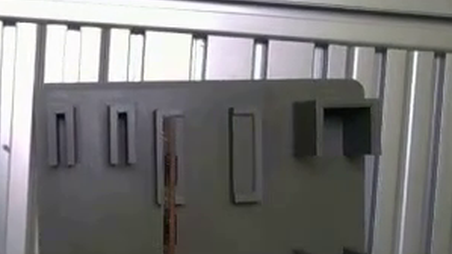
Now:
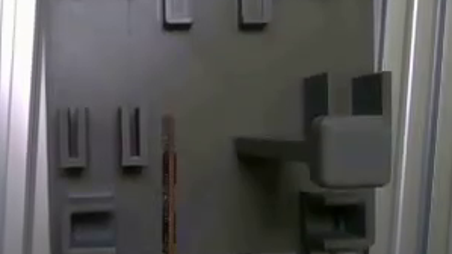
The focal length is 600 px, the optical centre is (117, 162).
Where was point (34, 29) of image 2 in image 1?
[26, 203]
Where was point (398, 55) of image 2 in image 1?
[388, 220]
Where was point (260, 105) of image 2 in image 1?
out of view
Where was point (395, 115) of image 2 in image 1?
out of view
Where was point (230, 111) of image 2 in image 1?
out of view
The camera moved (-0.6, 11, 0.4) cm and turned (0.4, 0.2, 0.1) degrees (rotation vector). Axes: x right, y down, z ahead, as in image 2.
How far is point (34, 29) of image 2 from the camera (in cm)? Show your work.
In image 1: (26, 203)
Lens distortion: small
Corrected for the turn = (26, 203) rotated by (-0.4, -0.2, -0.1) degrees = (24, 207)
Parallax in y = 207 - 29 = 178 px
Pixels from centre = 207 - 162 = 45 px
Depth = (focal length * move down - pixels from centre * move ahead) / parallax = (600 * 11 - 45 * 0.4) / 178 = (6600 - 18) / 178 = 6582 / 178 = 37.0 cm
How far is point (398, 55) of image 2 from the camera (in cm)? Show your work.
In image 1: (388, 220)
Lens distortion: small
Corrected for the turn = (388, 220) rotated by (-0.4, -0.2, -0.1) degrees = (386, 224)
Parallax in y = 224 - 55 = 169 px
Pixels from centre = 224 - 162 = 62 px
Depth = (focal length * move down - pixels from centre * move ahead) / parallax = (600 * 11 - 62 * 0.4) / 169 = (6600 - 24.8) / 169 = 6575.2 / 169 = 38.9 cm
